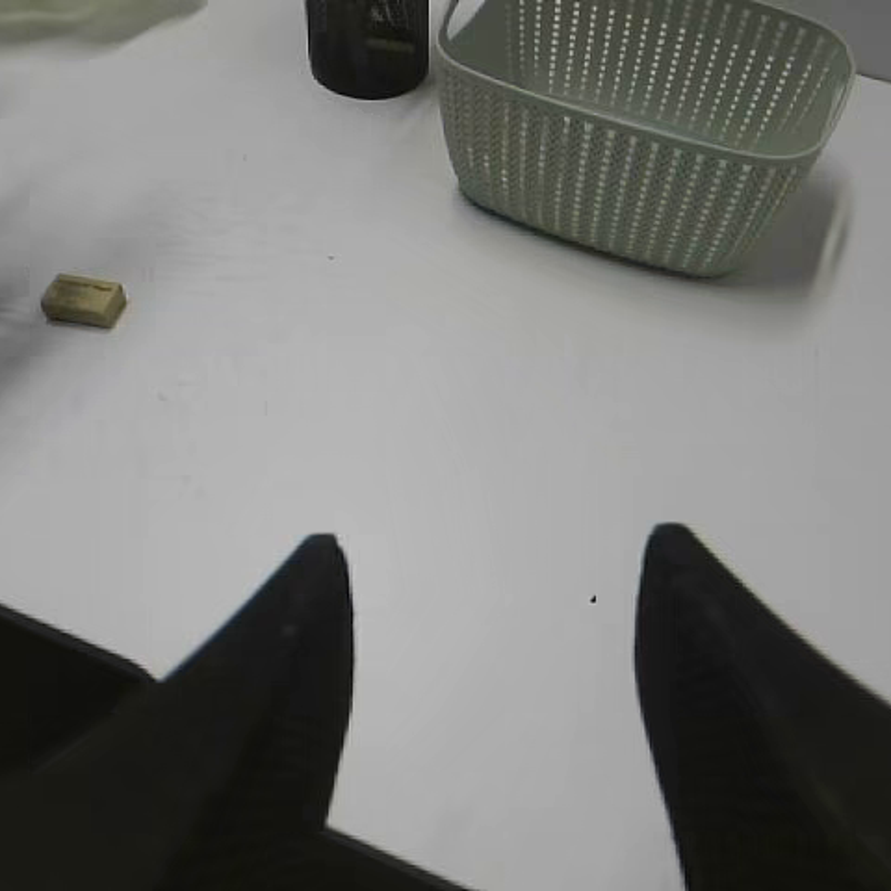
**Determine the physical width of the eraser at (84, 299).
A: 24 millimeters
B: 42 millimeters**
A

**The eraser at (84, 299) is how far from the camera?
A: 440 millimeters
B: 687 millimeters
C: 1072 millimeters**
A

